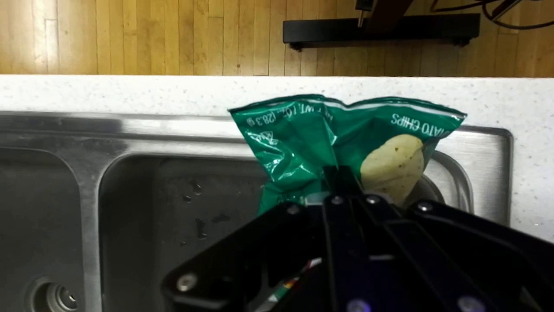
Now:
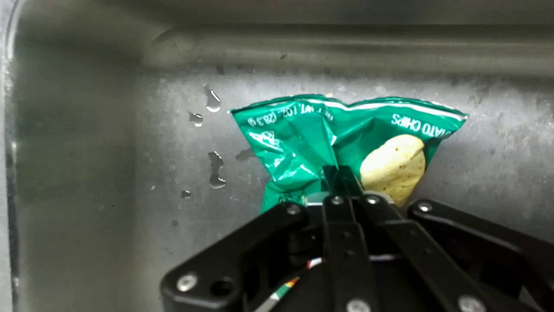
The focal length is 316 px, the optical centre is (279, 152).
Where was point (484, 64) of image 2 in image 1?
hidden
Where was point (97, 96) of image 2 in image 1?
[133, 199]
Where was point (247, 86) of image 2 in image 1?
[216, 180]
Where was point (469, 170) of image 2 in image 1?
hidden
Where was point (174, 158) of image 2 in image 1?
[174, 223]
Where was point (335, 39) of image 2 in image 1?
hidden
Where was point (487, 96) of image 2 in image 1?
hidden
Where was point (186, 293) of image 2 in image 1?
on the gripper
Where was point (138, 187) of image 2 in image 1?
[153, 243]
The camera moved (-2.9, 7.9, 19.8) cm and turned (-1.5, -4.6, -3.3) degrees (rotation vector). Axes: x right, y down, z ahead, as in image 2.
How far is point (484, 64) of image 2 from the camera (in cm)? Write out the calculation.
In image 1: hidden, so can't triangulate
Depth: about 21.2 cm
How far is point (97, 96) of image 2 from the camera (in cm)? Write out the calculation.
In image 1: (133, 199)
Lens distortion: small
Corrected for the turn = (133, 199) rotated by (1.5, 4.6, 3.3) degrees = (161, 182)
Shift in y = 182 - 96 = 86 px
Pixels from centre = 182 - 152 = 30 px
Depth = (focal length * move down - pixels from centre * move ahead) / shift = (316 * 7.9 - 30 * 19.8) / 86 = (2496.4 - 594) / 86 = 1902.4 / 86 = 22.1 cm
